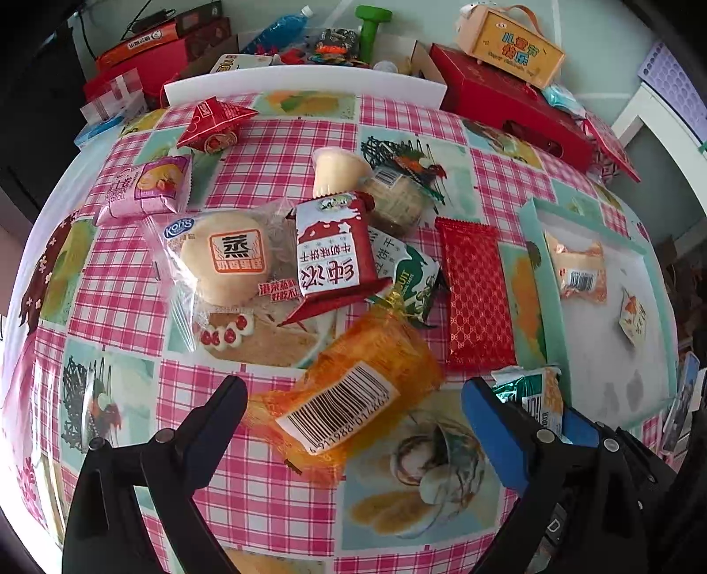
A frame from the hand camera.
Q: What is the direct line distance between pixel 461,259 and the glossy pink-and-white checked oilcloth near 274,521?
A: 22.8 cm.
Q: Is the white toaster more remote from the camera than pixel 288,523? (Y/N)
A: I can't spot any white toaster.
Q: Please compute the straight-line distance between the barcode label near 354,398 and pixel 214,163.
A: 24.4 cm.
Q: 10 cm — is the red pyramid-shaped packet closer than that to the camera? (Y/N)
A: N.
